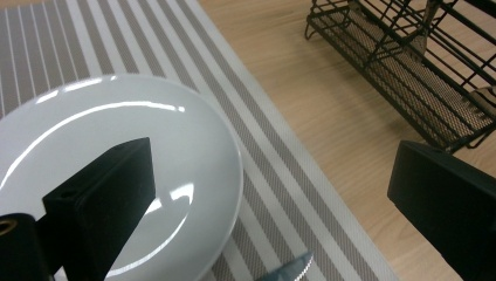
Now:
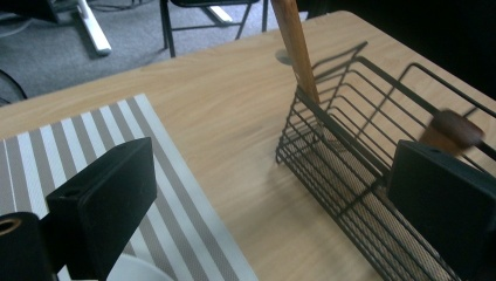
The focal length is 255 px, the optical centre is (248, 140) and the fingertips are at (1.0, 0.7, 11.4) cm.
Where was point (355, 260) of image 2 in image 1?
[376, 115]
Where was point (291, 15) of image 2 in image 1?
out of view
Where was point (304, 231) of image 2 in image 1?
[329, 90]
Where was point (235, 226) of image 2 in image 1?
[264, 79]
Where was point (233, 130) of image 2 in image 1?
[264, 11]
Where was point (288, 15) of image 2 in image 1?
out of view
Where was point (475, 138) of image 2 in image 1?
out of view
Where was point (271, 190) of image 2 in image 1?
[300, 58]
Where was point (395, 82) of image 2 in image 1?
out of view
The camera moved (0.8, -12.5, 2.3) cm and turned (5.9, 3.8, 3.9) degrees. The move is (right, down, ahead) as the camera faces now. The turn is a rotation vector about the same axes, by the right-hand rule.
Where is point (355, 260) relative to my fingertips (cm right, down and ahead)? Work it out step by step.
In image 1: (376, 115)
Lens distortion: small
Without the rotation = (376, 115) rotated by (-5.9, -3.8, -3.9) degrees = (354, 134)
Parallax in y = 134 - 260 = -126 px
Pixels from centre = 134 - 140 = -6 px
Depth = (focal length · move down - pixels from centre · move ahead) / parallax = (255 · (-12.5) - (-6) · 2.3) / (-126) = (-3187.5 - (-13.8)) / (-126) = -3173.7 / (-126) = 25.2 cm
Right of the camera = (x - centre x) · depth / focal length = (355 - 248) · 25.2 / 255 = 10.6 cm
Down from the camera = (y - centre y) · depth / focal length = (260 - 140) · 25.2 / 255 = 11.9 cm
From the fingertips = (right, down, depth) - fingertips = (10.6, 11.9, 25.2) - (1.0, 0.7, 11.4) = (9.6, 11.2, 13.8) cm
Is that point where the fingertips would close? no
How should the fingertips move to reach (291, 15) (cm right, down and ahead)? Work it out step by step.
In image 1: out of view, so can't triangulate
Estimated depth ≈ 15.1 cm
Right of the camera = (x - centre x) · depth / focal length = (291 - 248) · 15.1 / 255 = 2.5 cm
Down from the camera = (y - centre y) · depth / focal length = (15 - 140) · 15.1 / 255 = -7.4 cm
From the fingertips = (right, down, depth) - fingertips = (2.5, -7.4, 15.1) - (1.0, 0.7, 11.4) = (1.5, -8.1, 3.7) cm
Is that point where the fingertips would close? no
